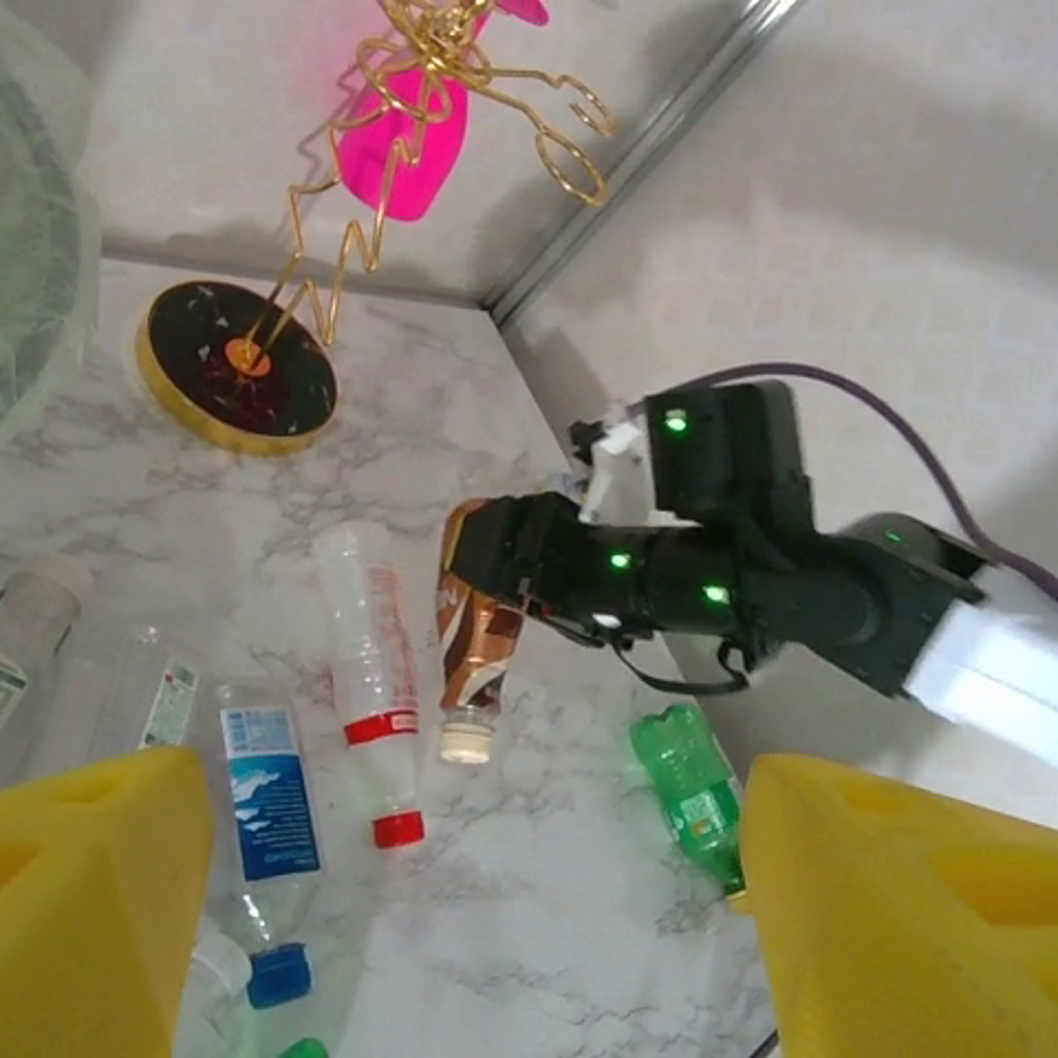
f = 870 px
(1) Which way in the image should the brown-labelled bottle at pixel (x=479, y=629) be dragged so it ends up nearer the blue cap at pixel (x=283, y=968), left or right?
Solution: Left
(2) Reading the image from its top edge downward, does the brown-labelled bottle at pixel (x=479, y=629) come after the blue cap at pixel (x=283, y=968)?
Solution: No
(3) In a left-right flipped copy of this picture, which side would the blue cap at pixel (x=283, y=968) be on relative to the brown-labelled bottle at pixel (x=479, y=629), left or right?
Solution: Right
